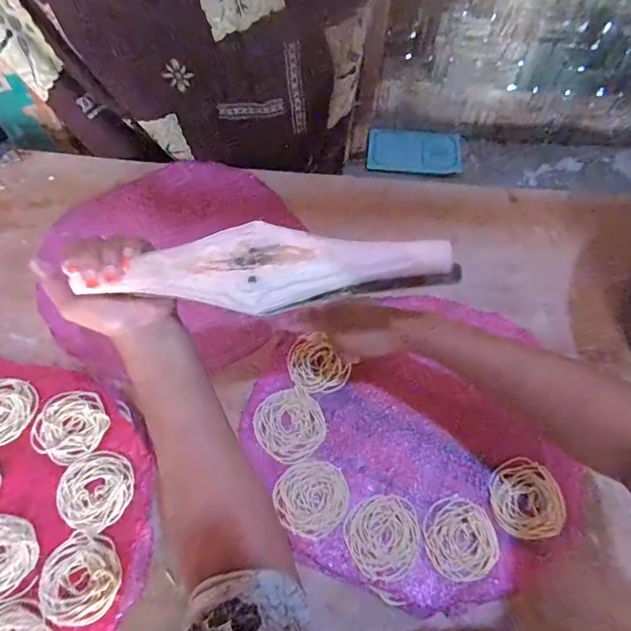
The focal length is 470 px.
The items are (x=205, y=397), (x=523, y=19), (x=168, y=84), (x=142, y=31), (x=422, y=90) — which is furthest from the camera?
(x=422, y=90)

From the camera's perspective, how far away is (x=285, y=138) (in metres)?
0.681

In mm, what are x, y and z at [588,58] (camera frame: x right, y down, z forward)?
(415, -391, 723)

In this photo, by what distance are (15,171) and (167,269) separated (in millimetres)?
479

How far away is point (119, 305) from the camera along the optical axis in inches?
15.18

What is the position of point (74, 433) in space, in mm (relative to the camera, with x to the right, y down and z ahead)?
(-260, 128, 498)

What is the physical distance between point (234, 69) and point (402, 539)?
0.590 meters

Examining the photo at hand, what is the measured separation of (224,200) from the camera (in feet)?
2.192

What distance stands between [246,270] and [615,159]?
30.79 inches

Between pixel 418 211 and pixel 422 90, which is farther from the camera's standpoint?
pixel 422 90

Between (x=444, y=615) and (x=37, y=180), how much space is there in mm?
746

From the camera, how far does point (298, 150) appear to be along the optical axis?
692 mm

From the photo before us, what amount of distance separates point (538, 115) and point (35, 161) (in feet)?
2.665

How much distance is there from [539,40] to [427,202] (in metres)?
0.313

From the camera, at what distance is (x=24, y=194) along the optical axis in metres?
0.656

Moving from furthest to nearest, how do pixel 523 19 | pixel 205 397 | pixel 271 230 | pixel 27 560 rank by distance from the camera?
pixel 523 19
pixel 27 560
pixel 205 397
pixel 271 230

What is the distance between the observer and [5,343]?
21.72 inches

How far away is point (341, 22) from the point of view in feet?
1.747

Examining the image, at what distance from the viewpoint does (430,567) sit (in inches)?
18.22

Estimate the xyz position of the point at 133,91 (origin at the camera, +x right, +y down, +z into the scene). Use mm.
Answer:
(-242, -297, 619)

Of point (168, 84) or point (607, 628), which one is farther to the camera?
point (168, 84)

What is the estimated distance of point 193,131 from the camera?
671 mm

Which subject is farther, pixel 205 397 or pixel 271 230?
pixel 205 397
